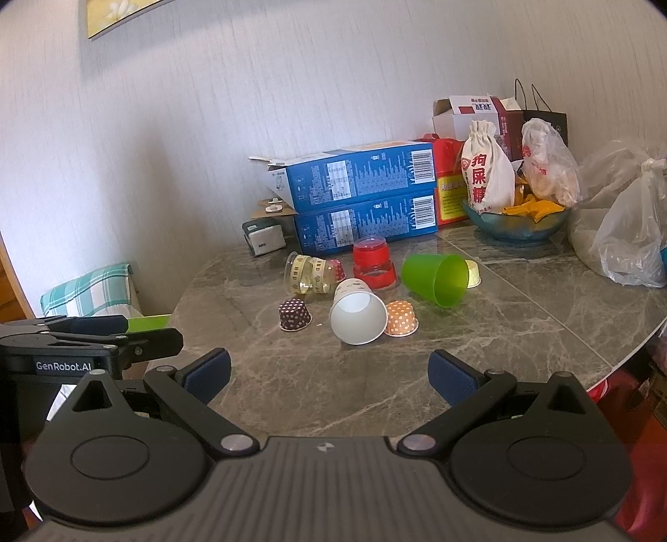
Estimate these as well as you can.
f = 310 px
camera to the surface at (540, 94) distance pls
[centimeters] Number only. 70.8
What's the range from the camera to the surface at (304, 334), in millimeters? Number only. 430
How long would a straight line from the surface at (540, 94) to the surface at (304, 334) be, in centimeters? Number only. 103.2
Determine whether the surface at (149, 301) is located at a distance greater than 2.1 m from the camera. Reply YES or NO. NO.
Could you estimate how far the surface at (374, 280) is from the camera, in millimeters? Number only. 488
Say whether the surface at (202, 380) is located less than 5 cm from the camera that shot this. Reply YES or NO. NO.
